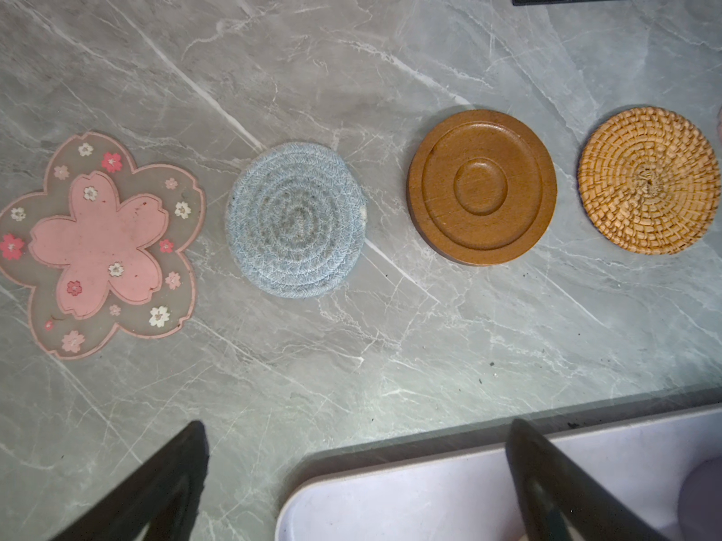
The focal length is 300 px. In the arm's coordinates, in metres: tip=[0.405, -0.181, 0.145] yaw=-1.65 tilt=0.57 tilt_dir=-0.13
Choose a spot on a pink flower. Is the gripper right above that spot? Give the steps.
Pink flower: at (12, 245)
Going straight down, the gripper lands at: (350, 358)
Error right in the picture ≈ -0.247 m
Error up in the picture ≈ 0.080 m
Picture right, in the arm's axes = (cos(yaw), sin(yaw)) = (cos(-1.65), sin(-1.65)) = (-0.079, -0.997)
Picture up, in the arm's axes = (-sin(yaw), cos(yaw)) = (0.997, -0.079)
Move = error right × picture right + error up × picture up = -0.247 × (-0.079, -0.997) + 0.080 × (0.997, -0.079) = (0.099, 0.240) m
Goal = tip + move = (0.405, -0.181) + (0.099, 0.240) = (0.504, 0.059) m
Distance to move = √(0.099² + 0.240²) = 0.260 m
Lined up (within 0.02 m)? 0.260 ≥ 0.02, so no
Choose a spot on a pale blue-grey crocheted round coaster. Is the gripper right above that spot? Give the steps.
Pale blue-grey crocheted round coaster: at (298, 201)
Going straight down, the gripper lands at: (350, 358)
Error right in the picture ≈ -0.038 m
Error up in the picture ≈ 0.107 m
Picture right, in the arm's axes = (cos(yaw), sin(yaw)) = (cos(-1.65), sin(-1.65)) = (-0.079, -0.997)
Picture up, in the arm's axes = (-sin(yaw), cos(yaw)) = (0.997, -0.079)
Move = error right × picture right + error up × picture up = -0.038 × (-0.079, -0.997) + 0.107 × (0.997, -0.079) = (0.110, 0.029) m
Goal = tip + move = (0.405, -0.181) + (0.110, 0.029) = (0.515, -0.152) m
Distance to move = √(0.110² + 0.029²) = 0.114 m
Lined up (within 0.02 m)? 0.114 ≥ 0.02, so no
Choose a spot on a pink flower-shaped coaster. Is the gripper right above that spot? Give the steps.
Pink flower-shaped coaster: at (90, 241)
Going straight down, the gripper lands at: (350, 358)
Error right in the picture ≈ -0.190 m
Error up in the picture ≈ 0.082 m
Picture right, in the arm's axes = (cos(yaw), sin(yaw)) = (cos(-1.65), sin(-1.65)) = (-0.079, -0.997)
Picture up, in the arm's axes = (-sin(yaw), cos(yaw)) = (0.997, -0.079)
Move = error right × picture right + error up × picture up = -0.190 × (-0.079, -0.997) + 0.082 × (0.997, -0.079) = (0.097, 0.183) m
Goal = tip + move = (0.405, -0.181) + (0.097, 0.183) = (0.502, 0.002) m
Distance to move = √(0.097² + 0.183²) = 0.207 m
Lined up (within 0.02 m)? 0.207 ≥ 0.02, so no
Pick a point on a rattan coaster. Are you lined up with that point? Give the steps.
Rattan coaster: at (650, 175)
Going straight down, the gripper lands at: (350, 358)
Error right in the picture ≈ 0.231 m
Error up in the picture ≈ 0.127 m
Picture right, in the arm's axes = (cos(yaw), sin(yaw)) = (cos(-1.65), sin(-1.65)) = (-0.079, -0.997)
Picture up, in the arm's axes = (-sin(yaw), cos(yaw)) = (0.997, -0.079)
Move = error right × picture right + error up × picture up = 0.231 × (-0.079, -0.997) + 0.127 × (0.997, -0.079) = (0.108, -0.240) m
Goal = tip + move = (0.405, -0.181) + (0.108, -0.240) = (0.513, -0.421) m
Distance to move = √(0.108² + (-0.240)²) = 0.263 m
Lined up (within 0.02 m)? 0.263 ≥ 0.02, so no
